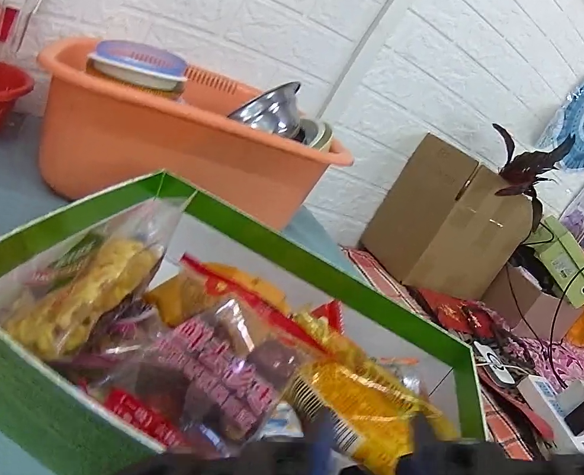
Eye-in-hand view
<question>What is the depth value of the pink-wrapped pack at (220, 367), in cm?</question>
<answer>It's 15.7 centimeters away.</answer>
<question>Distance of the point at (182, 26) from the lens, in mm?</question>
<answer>521 millimeters, roughly.</answer>
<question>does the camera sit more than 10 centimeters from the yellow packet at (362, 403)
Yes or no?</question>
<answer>Yes</answer>
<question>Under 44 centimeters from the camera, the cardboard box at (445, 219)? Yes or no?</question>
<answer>No</answer>
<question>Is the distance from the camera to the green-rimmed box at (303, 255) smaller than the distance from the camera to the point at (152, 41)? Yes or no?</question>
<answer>Yes</answer>
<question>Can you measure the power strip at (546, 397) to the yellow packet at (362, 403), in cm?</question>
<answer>Straight line: 55.6 centimeters.</answer>
